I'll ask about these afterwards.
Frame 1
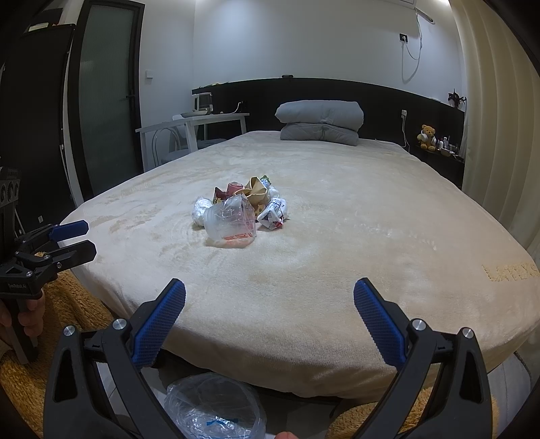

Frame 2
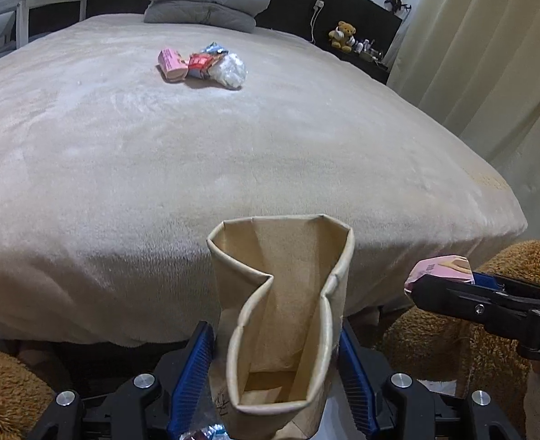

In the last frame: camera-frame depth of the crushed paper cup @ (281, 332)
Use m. 0.10 meters.
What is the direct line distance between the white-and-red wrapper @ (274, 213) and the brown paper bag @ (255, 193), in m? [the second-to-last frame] Somewhere around 0.07 meters.
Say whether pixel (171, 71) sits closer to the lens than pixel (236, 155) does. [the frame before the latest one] no
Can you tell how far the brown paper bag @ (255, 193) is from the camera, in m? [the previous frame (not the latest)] Somewhere near 0.41 meters.
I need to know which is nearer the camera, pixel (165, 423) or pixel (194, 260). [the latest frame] Pretty sure it's pixel (165, 423).
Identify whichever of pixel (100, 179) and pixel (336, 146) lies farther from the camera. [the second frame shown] Pixel (336, 146), it's more distant.
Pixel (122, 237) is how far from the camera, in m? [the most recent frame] That's 0.18 meters.
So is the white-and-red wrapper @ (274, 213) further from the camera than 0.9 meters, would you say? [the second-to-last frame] no
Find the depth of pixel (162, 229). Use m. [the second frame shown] Close to 0.20 meters.
